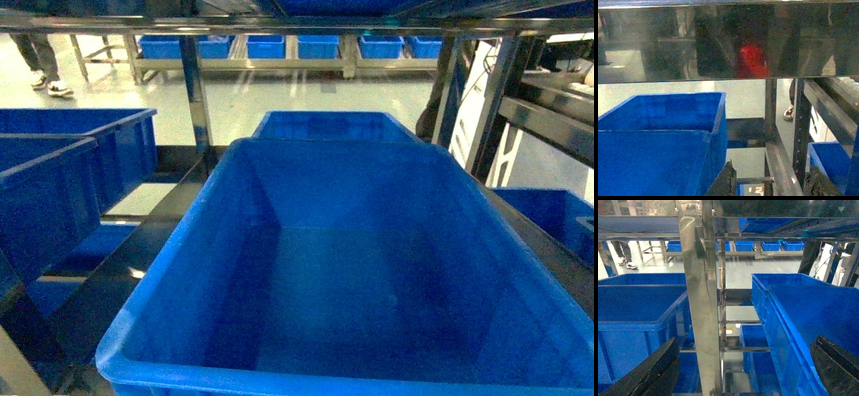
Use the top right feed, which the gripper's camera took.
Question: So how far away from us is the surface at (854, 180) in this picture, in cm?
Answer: 20.4 centimeters

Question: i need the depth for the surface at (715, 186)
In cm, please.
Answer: 8.3 centimeters

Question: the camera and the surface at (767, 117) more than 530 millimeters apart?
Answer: yes

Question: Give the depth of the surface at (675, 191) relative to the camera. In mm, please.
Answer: 601 millimeters

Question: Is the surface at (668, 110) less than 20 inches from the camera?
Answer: no

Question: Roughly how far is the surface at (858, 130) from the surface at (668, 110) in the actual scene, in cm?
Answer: 89.7 centimeters

